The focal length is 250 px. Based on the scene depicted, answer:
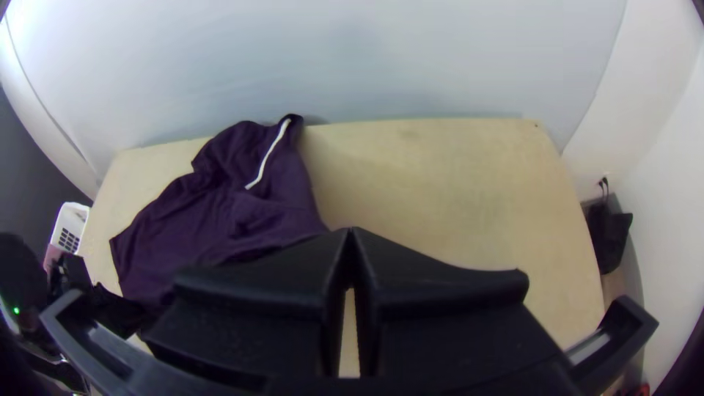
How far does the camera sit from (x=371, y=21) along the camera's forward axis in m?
0.368

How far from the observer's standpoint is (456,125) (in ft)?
1.490

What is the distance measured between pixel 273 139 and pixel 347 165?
15.3 cm

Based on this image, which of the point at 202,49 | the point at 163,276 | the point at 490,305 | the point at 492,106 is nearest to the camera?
the point at 490,305

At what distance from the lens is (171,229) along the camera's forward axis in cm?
36.4

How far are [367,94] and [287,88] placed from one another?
16.1 centimetres

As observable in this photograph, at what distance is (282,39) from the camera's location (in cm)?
39.0

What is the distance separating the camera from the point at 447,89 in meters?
0.475

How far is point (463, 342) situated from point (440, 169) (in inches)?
15.31

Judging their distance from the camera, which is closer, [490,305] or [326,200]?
[490,305]

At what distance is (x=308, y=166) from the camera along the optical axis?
435 millimetres

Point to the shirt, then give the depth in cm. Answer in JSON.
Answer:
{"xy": [199, 221], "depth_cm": 36.9}

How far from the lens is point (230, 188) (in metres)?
0.402

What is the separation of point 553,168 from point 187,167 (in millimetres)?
754

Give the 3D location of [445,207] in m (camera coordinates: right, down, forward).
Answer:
(0.139, 0.059, 0.358)

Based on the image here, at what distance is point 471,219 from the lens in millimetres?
339

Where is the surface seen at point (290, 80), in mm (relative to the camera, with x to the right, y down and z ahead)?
(-120, -170, 459)

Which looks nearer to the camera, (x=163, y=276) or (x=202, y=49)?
(x=163, y=276)
